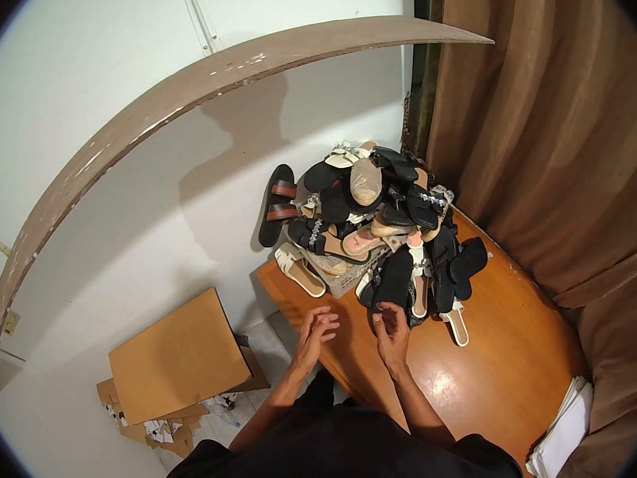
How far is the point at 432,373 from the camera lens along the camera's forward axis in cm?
61.9

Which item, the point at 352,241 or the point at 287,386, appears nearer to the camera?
the point at 287,386

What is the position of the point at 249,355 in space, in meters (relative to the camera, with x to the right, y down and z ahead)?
(-0.408, 0.686, 1.288)

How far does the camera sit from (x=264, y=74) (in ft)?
0.674

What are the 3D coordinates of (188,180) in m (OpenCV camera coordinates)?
(-0.348, -0.154, 0.575)

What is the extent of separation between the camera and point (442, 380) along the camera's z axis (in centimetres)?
59.8

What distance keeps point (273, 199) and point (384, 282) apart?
0.426m

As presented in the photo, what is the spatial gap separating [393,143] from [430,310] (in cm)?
65.4

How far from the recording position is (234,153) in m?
0.598

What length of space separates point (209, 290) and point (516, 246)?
3.943ft

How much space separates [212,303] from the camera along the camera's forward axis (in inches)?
33.88

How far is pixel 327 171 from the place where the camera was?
72.6 cm

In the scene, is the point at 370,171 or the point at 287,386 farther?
the point at 370,171

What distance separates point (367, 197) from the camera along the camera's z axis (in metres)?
0.625

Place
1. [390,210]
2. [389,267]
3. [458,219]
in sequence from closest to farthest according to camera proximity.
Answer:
[390,210]
[389,267]
[458,219]

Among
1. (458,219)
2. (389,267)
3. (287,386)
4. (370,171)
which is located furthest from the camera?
(458,219)

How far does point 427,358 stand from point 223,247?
787 millimetres

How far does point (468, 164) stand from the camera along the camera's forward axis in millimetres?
719

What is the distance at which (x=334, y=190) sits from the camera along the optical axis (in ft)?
2.315

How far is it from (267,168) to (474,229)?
797 millimetres

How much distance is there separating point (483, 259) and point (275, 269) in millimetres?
765

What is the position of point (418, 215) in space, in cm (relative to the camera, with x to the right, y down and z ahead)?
(24.7, -5.7, 56.8)
